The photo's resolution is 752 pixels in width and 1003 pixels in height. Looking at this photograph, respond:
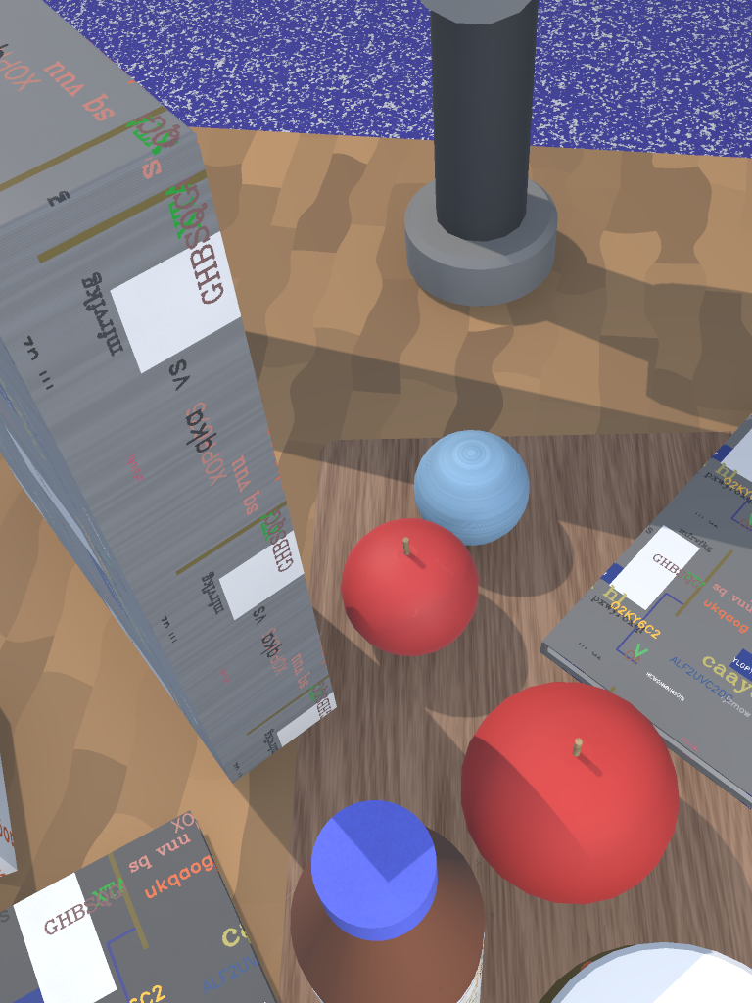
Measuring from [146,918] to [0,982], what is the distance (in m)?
0.057

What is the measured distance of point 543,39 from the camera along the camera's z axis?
1.821 meters

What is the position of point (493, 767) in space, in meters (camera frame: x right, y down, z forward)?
(0.041, 0.094, 0.367)

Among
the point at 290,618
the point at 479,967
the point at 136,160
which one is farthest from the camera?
the point at 290,618

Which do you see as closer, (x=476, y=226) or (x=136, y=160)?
(x=136, y=160)

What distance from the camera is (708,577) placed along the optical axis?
465 millimetres

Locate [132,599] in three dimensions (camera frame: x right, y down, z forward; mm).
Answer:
(-76, 31, 325)

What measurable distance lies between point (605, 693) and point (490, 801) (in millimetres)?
59

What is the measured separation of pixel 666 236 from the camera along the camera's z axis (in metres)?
0.609

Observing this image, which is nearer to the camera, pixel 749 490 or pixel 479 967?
pixel 479 967

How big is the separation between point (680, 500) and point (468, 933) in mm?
268

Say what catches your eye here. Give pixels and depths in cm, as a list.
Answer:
- bottle (388, 912): 24.2 cm

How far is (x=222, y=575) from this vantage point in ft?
1.082

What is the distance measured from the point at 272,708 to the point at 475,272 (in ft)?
0.885

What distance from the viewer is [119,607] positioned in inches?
16.00

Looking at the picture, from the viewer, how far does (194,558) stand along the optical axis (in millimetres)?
314

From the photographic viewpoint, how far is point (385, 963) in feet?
0.858

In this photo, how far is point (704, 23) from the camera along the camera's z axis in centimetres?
181.6
